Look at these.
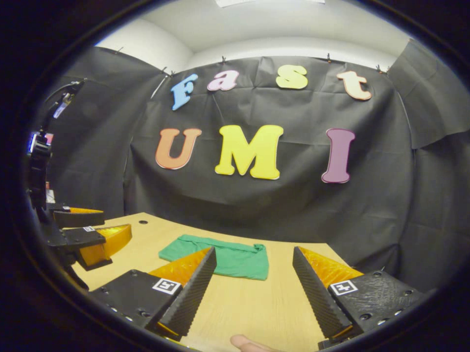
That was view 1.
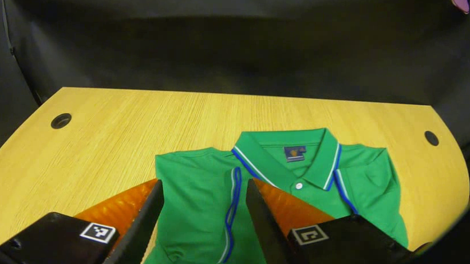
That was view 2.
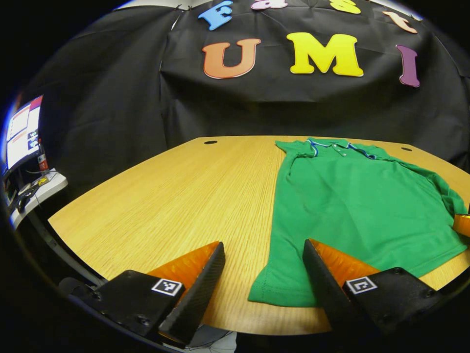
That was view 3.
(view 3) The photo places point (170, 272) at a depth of 0.084 m.
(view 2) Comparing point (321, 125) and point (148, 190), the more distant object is point (321, 125).
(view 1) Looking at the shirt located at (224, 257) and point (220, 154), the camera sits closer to the shirt located at (224, 257).
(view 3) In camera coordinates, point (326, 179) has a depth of 0.237 m.
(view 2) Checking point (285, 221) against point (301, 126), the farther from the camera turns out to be point (301, 126).
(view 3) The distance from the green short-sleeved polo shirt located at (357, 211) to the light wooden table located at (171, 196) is 0.289 m.
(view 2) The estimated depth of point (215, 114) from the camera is 0.340 m.
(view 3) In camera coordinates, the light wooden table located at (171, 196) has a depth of 0.258 m.
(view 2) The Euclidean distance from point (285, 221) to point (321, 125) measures 0.299 m.
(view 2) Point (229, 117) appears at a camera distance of 0.337 m.
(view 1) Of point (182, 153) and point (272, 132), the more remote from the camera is point (182, 153).
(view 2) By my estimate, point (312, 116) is 0.352 m from the camera.
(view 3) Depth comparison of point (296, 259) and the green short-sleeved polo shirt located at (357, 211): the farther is the green short-sleeved polo shirt located at (357, 211).
